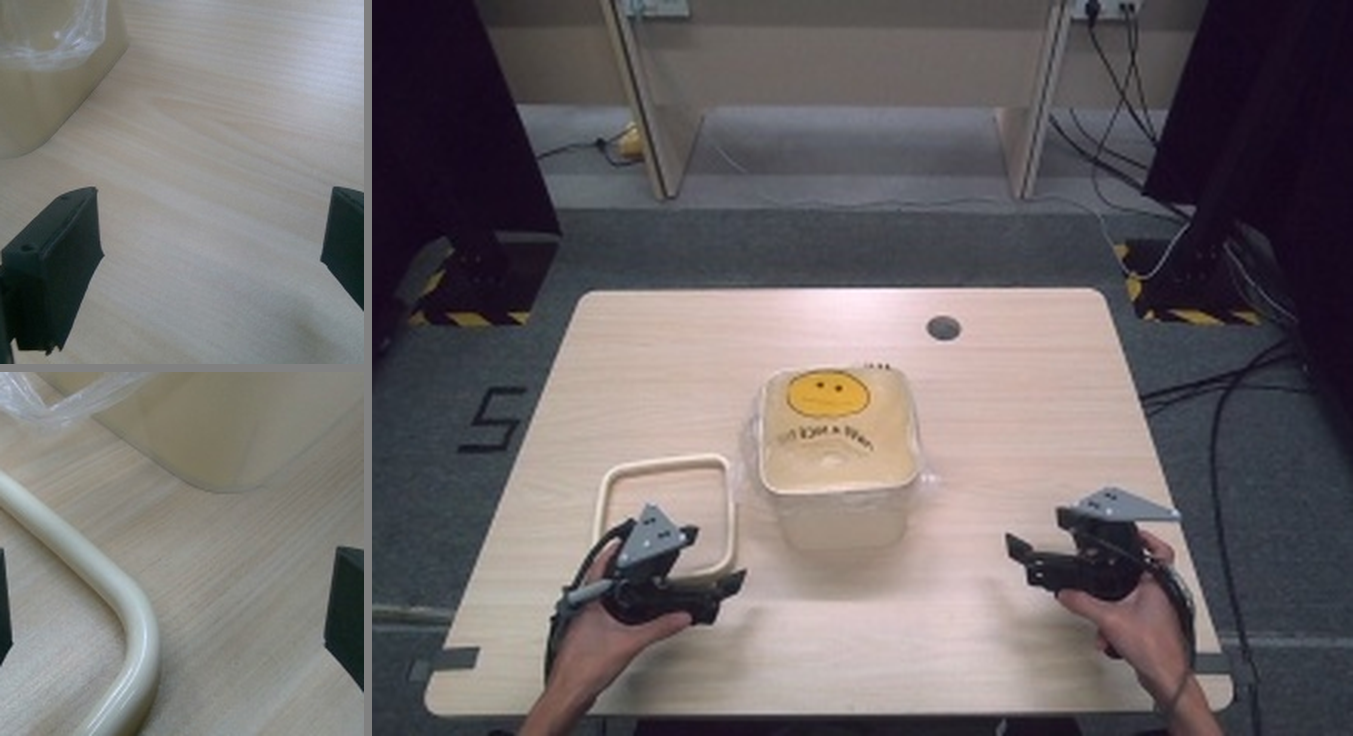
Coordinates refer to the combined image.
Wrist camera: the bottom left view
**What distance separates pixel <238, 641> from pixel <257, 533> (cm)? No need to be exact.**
4 cm

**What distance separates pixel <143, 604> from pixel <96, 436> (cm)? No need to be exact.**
9 cm

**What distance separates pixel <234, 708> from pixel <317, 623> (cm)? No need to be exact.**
4 cm

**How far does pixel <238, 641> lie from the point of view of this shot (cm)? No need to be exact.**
15 cm

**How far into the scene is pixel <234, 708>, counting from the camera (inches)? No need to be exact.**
5 in

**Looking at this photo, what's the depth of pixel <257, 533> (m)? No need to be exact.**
0.17 m

